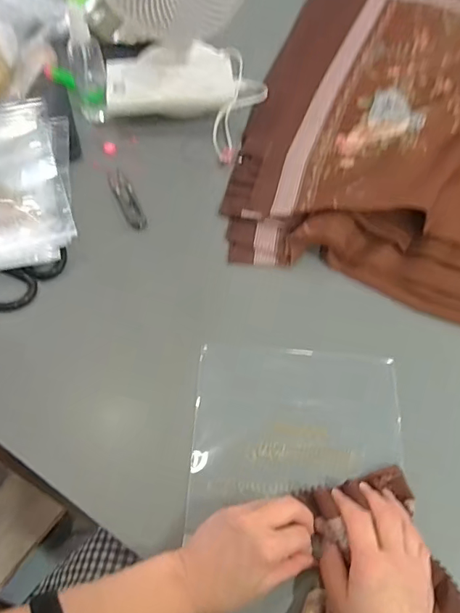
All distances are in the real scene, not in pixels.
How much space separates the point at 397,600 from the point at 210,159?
52.7 centimetres

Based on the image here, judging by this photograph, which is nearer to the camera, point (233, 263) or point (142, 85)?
point (233, 263)

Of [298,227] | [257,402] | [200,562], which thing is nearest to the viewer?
[200,562]

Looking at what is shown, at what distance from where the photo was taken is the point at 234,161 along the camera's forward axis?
0.640m

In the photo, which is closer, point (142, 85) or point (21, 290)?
point (21, 290)

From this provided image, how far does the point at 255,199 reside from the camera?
59.6 cm

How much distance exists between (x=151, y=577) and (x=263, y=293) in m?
0.324

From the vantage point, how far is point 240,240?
0.576 meters

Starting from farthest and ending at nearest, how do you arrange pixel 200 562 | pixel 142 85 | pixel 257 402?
pixel 142 85
pixel 257 402
pixel 200 562

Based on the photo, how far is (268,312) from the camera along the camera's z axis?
0.557m

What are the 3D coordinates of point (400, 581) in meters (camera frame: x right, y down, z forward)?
(0.129, 0.208, 0.344)

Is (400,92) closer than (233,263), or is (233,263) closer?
(233,263)

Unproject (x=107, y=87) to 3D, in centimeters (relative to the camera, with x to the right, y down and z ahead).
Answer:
(-15.6, -26.9, 64.7)

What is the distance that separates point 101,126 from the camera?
26.16 inches

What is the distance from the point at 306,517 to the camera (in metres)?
0.377

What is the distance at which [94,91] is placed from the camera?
653mm

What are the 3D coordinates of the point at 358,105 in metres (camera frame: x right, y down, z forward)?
(0.163, -0.252, 0.680)

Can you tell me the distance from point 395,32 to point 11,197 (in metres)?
0.583

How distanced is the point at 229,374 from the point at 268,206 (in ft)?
0.676

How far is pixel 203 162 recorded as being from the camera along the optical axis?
2.115ft

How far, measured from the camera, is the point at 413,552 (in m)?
0.371

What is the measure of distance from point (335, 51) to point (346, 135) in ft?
0.554
